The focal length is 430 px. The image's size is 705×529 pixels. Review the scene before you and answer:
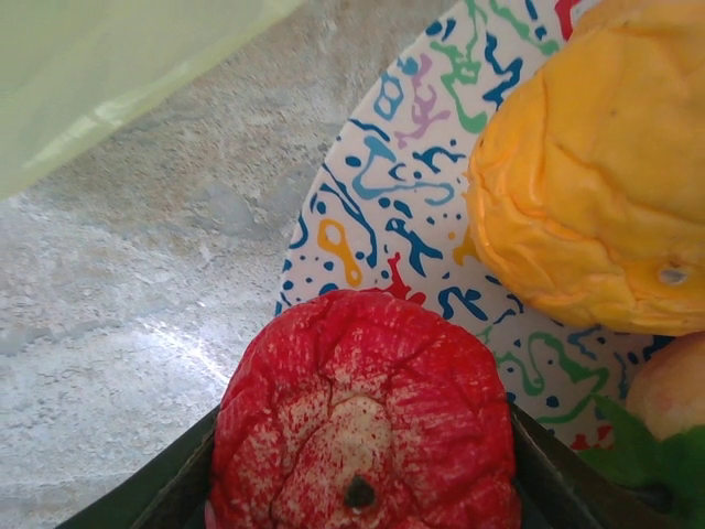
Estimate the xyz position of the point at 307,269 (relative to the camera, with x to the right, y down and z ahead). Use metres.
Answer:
(-0.014, 0.001, 0.125)

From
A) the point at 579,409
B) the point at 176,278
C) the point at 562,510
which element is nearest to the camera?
the point at 562,510

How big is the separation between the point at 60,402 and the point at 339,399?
0.129 metres

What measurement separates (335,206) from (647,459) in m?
0.094

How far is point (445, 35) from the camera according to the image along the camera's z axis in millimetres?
120

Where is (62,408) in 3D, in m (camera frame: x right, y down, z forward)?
(-0.103, 0.050, 0.149)

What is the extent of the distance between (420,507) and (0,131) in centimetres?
18.3

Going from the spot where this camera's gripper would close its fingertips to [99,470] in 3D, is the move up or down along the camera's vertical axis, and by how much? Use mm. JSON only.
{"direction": "down", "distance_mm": 36}

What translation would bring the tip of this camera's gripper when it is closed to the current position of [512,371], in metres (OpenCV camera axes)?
(0.042, -0.004, 0.027)

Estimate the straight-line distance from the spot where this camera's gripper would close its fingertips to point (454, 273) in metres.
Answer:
0.051

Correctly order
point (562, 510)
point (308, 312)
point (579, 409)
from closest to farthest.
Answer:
point (562, 510) → point (308, 312) → point (579, 409)

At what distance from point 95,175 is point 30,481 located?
4.32 inches

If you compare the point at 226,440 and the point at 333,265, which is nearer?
the point at 226,440

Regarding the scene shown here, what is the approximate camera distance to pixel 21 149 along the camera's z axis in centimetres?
15.1

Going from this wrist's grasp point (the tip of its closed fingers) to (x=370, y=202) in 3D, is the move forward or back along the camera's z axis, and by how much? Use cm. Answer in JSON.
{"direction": "forward", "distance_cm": 3.1}

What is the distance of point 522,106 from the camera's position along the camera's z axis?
0.077 metres

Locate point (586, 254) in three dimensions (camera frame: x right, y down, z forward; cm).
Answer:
(3.9, -0.2, 7.3)

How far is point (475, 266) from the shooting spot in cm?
12.4

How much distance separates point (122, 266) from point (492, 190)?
12.4 cm

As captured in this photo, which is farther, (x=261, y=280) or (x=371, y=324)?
(x=261, y=280)

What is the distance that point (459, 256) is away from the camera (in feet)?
0.410

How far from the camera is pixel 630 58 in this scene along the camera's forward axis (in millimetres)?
63

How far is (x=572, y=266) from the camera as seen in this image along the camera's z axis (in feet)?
0.251

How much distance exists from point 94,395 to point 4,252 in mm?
61

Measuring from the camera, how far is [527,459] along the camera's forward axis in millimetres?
71

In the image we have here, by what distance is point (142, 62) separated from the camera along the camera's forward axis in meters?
0.144

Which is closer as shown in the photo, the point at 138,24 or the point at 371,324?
the point at 371,324
